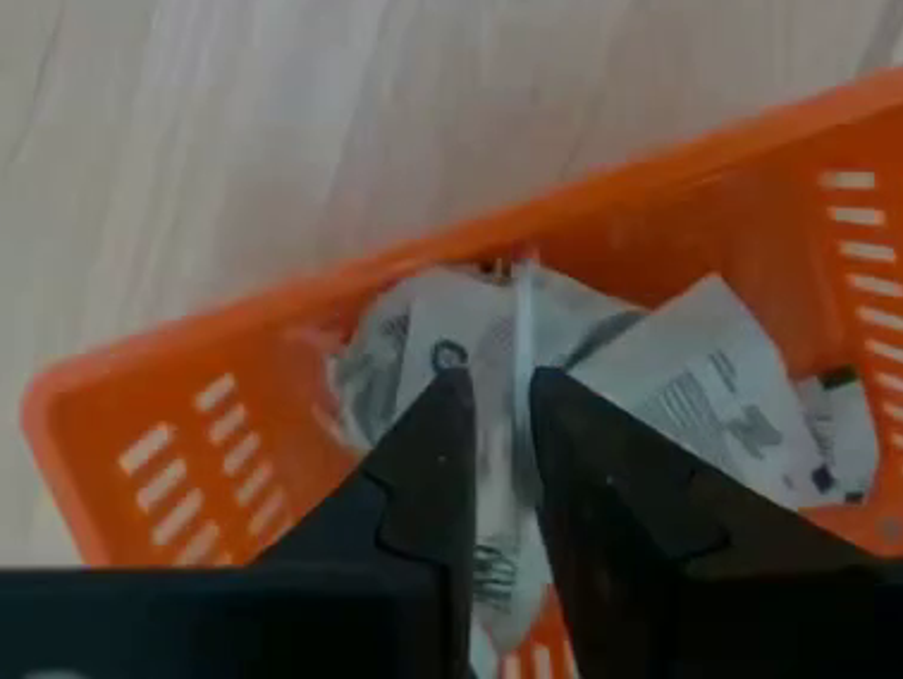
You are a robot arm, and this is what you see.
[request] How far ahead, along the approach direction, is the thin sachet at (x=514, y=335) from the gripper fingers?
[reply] 3.4 cm.
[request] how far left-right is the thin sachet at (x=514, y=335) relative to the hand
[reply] Right: 0.7 cm.
